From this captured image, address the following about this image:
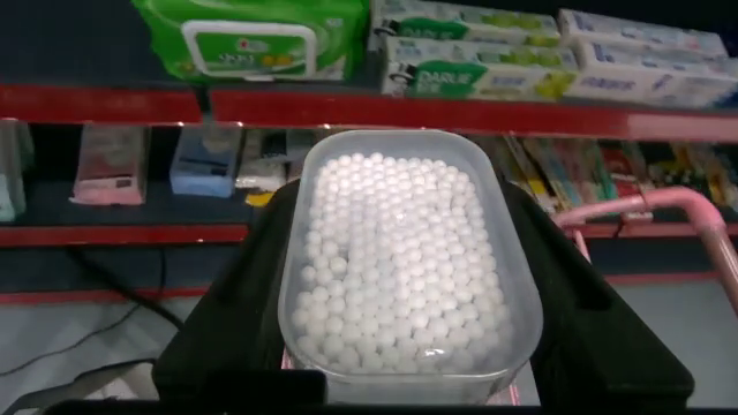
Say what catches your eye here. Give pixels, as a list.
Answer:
- tub [403, 287]

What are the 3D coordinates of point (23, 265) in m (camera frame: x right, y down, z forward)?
(-0.983, 0.157, 1.066)

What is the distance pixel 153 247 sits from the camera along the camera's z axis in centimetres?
111.8

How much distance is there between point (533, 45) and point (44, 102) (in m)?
0.537

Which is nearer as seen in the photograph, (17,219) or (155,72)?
(155,72)

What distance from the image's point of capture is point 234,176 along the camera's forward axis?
767mm

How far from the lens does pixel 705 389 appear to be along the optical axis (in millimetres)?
1364

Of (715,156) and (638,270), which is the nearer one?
(715,156)

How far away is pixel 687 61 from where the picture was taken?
18.68 inches

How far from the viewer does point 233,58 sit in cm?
35.5

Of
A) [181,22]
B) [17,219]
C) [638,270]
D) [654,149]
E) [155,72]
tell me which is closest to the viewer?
[181,22]

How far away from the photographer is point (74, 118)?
0.392 metres

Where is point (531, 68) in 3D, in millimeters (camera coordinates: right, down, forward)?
(181, -157, 414)

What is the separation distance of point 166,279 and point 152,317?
14.7 cm

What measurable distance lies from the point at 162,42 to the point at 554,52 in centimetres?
41.3

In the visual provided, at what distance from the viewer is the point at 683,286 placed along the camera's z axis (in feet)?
4.815

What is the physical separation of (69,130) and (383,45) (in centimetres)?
73.9

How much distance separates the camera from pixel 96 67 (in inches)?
15.11
